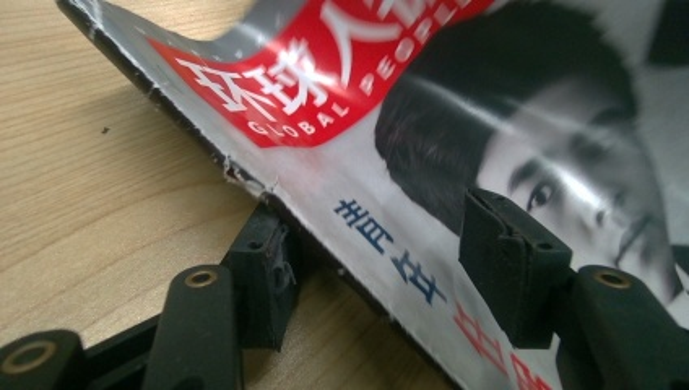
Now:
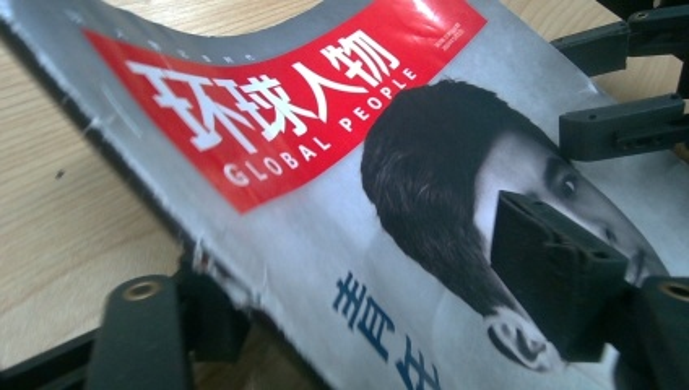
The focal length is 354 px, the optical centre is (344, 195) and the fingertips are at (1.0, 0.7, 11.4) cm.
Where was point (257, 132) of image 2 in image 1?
[279, 108]
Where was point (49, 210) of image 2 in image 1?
[95, 159]
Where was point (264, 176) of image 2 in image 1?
[281, 134]
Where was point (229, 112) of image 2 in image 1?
[255, 96]
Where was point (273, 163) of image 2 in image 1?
[291, 129]
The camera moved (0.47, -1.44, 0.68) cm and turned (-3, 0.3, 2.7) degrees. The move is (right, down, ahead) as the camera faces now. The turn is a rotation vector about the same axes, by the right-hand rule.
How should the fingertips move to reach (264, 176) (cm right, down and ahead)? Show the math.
Same point in image 1: (281, 134)
Lens distortion: small
With the camera's turn undone = (281, 134) rotated by (3, -0.3, -2.7) degrees = (275, 118)
Parallax in y = 118 − 176 = -58 px
Pixels from centre = 118 − 195 = -77 px
Depth = (focal length × move down − pixels from centre × move ahead) ÷ parallax = (354 × (-1.44) − (-77) × 0.68) ÷ (-58) = (-509.76 − (-52.36)) ÷ (-58) = -457.4 ÷ (-58) = 7.9 cm
Right of the camera = (x − centre x) × depth ÷ focal length = (264 − 344) × 7.9 ÷ 354 = -1.8 cm
Down from the camera = (y − centre y) × depth ÷ focal length = (176 − 195) × 7.9 ÷ 354 = -0.4 cm
From the fingertips = (right, down, depth) − fingertips = (-1.8, -0.4, 7.9) − (1.0, 0.7, 11.4) = (-2.8, -1.1, -3.5) cm
Would the fingertips close on that exact spot? no
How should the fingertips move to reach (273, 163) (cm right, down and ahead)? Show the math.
Same point in image 1: (291, 129)
Lens distortion: small
With the camera's turn undone = (291, 129) rotated by (3, -0.3, -2.7) degrees = (285, 112)
Parallax in y = 112 − 163 = -51 px
Pixels from centre = 112 − 195 = -83 px
Depth = (focal length × move down − pixels from centre × move ahead) ÷ parallax = (354 × (-1.44) − (-83) × 0.68) ÷ (-51) = (-509.76 − (-56.44)) ÷ (-51) = -453.32 ÷ (-51) = 8.9 cm
Right of the camera = (x − centre x) × depth ÷ focal length = (273 − 344) × 8.9 ÷ 354 = -1.8 cm
Down from the camera = (y − centre y) × depth ÷ focal length = (163 − 195) × 8.9 ÷ 354 = -0.8 cm
From the fingertips = (right, down, depth) − fingertips = (-1.8, -0.8, 8.9) − (1.0, 0.7, 11.4) = (-2.8, -1.5, -2.5) cm
Would the fingertips close on that exact spot? no
